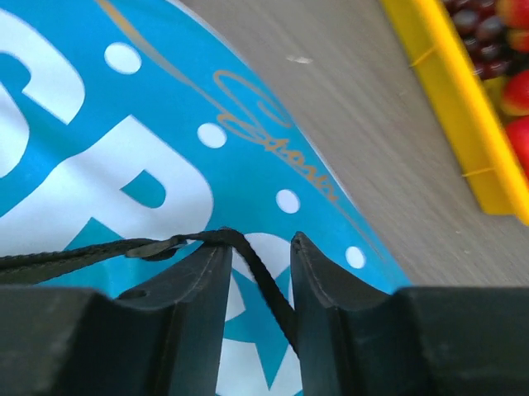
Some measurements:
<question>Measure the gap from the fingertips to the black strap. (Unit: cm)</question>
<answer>Measured at the fingertips, my distance to the black strap is 10.4 cm.</answer>
